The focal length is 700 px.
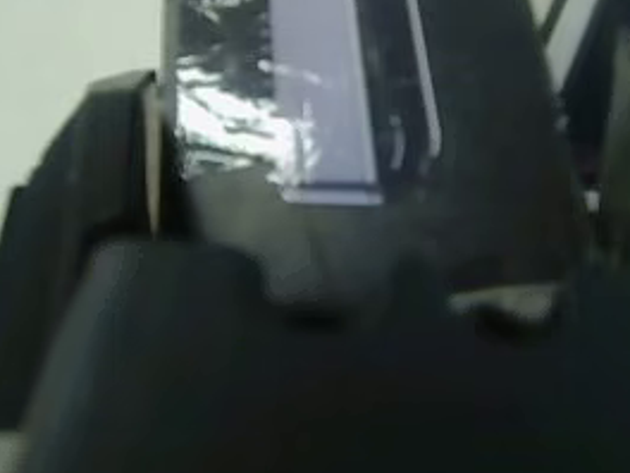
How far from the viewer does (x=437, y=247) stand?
0.085 meters

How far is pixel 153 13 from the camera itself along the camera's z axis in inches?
9.52

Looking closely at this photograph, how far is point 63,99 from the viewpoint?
23.4 cm

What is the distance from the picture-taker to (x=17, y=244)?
3.04 inches

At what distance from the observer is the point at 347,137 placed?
0.092 metres

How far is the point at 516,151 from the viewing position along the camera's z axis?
88 millimetres

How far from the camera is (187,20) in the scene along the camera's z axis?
0.103 m

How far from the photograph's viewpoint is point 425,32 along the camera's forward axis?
0.314ft
